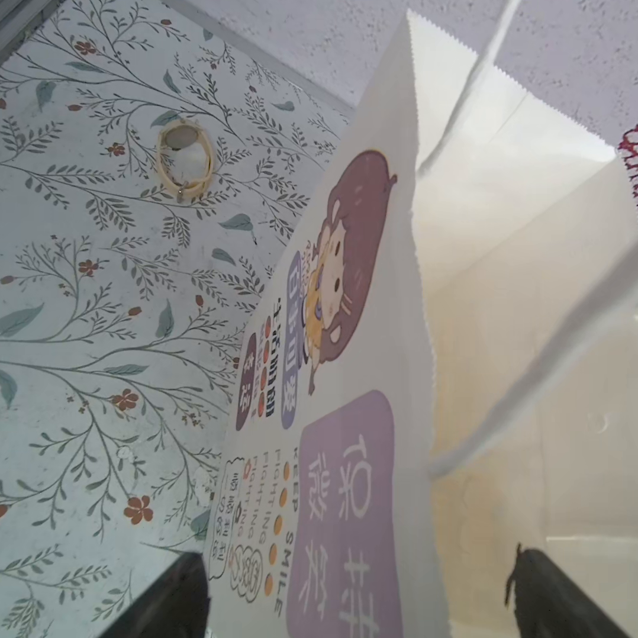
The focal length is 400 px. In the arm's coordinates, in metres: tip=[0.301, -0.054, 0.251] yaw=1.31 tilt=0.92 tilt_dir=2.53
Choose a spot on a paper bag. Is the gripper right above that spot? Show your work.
Paper bag: pixel (361, 563)
Going straight down, the gripper lands at: (335, 568)
Offset right in the picture ≈ 0.003 m
Offset up in the picture ≈ 0.002 m
Picture right, in the arm's axes = (cos(yaw), sin(yaw)) = (cos(1.31), sin(1.31)) = (0.258, 0.966)
Picture up, in the arm's axes = (-sin(yaw), cos(yaw)) = (-0.966, 0.258)
Move = offset right × picture right + offset up × picture up = 0.003 × (0.258, 0.966) + 0.002 × (-0.966, 0.258) = (-0.001, 0.003) m
New position = tip + move = (0.301, -0.054) + (-0.001, 0.003) = (0.300, -0.051) m
Distance to move = √((-0.001)² + 0.003²) = 0.003 m
Lined up (within 0.02 m)? 0.003 < 0.02, so yes
